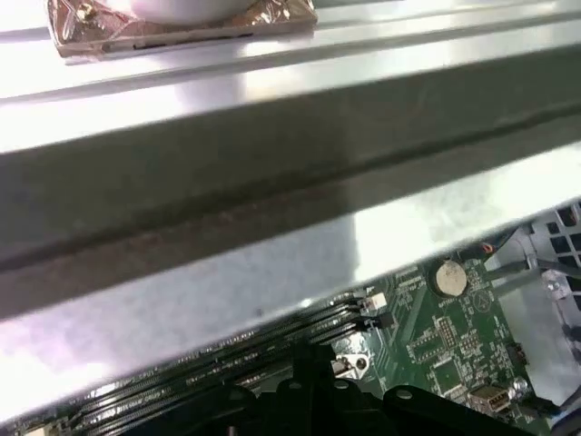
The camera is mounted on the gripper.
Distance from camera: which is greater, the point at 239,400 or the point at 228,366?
point at 228,366
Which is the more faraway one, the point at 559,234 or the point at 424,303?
point at 559,234
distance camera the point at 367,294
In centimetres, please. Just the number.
18.3
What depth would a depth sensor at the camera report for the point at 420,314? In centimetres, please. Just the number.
20.0
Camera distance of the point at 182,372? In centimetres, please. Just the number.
16.3
